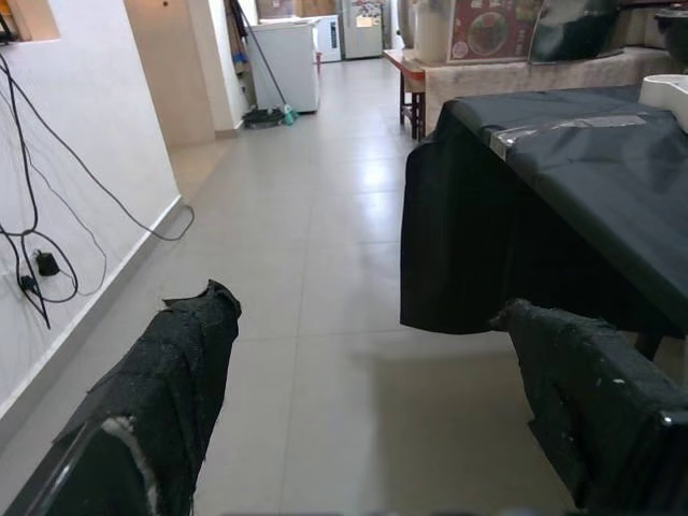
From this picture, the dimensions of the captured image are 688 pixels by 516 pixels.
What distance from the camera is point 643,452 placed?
63mm

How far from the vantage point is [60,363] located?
123.6cm

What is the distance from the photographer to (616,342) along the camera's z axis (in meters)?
0.073

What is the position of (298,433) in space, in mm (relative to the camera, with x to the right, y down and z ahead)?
(-116, 395, 998)

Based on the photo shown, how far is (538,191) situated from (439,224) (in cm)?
42.3

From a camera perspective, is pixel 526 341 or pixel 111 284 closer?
pixel 526 341

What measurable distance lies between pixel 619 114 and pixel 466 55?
23.39 inches

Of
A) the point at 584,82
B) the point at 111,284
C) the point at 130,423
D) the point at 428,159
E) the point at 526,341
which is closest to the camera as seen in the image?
the point at 130,423

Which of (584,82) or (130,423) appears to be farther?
(584,82)

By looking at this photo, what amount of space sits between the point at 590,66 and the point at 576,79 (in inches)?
1.46

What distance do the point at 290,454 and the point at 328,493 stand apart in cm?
12.6

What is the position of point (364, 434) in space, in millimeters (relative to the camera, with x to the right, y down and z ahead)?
(34, 391, 982)

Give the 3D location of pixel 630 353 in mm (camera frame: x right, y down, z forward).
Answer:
(45, 15, 71)

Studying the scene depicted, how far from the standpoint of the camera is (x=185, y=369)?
0.242ft

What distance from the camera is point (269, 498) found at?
34.55 inches

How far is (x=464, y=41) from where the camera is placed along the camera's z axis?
1024 millimetres

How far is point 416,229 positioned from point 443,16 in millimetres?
523

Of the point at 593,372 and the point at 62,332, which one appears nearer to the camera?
the point at 593,372

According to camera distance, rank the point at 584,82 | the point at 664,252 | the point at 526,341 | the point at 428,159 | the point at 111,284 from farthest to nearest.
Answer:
the point at 111,284, the point at 584,82, the point at 428,159, the point at 664,252, the point at 526,341

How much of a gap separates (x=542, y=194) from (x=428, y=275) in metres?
0.516

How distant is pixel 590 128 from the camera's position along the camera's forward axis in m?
0.493

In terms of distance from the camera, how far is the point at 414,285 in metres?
0.954

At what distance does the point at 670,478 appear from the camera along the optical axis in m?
0.061
